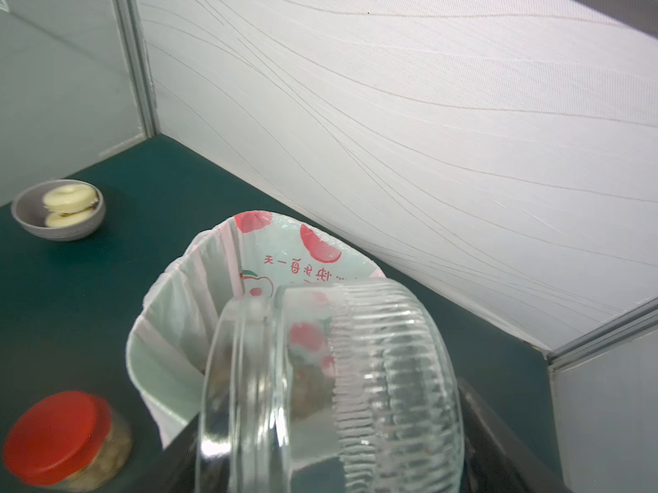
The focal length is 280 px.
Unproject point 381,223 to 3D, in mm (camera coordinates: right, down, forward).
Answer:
(131, -53, 666)

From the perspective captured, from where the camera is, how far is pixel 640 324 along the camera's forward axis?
539 millimetres

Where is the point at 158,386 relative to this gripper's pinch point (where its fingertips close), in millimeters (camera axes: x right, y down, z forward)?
(-139, 55, 131)

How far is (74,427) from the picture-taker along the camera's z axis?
286 mm

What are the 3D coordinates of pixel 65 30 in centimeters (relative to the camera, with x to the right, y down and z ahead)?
(-51.3, -39.4, 55.2)

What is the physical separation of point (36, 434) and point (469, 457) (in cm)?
38.7

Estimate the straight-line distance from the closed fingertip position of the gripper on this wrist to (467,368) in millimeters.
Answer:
608

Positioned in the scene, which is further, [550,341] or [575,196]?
[550,341]

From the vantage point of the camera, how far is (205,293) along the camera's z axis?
1.040 feet

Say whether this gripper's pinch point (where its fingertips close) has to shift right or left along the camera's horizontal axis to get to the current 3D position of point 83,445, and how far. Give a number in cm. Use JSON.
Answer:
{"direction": "left", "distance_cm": 24.0}

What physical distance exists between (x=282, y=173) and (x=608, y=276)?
72.1cm

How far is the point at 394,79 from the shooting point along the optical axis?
18.55 inches

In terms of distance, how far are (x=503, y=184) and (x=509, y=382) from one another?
1.318 feet

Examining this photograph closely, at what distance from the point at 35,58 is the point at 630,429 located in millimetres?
1295

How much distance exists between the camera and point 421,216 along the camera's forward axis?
61.4 cm

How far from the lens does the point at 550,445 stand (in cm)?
53.2

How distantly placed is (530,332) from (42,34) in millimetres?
1189

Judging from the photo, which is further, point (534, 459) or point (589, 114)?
point (589, 114)

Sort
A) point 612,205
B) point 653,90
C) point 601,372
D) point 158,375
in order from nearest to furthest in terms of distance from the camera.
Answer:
point 158,375
point 653,90
point 612,205
point 601,372

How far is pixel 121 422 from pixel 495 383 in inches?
25.94

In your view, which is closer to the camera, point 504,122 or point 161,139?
point 504,122

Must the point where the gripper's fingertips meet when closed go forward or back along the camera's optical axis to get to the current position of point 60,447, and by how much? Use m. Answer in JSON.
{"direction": "forward", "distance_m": 0.179}

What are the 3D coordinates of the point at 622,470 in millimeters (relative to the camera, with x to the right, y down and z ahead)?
(529, 377, 483)

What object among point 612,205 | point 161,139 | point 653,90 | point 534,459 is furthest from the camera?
point 161,139

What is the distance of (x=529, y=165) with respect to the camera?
468 mm

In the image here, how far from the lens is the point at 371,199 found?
2.099ft

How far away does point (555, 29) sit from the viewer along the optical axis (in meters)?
0.348
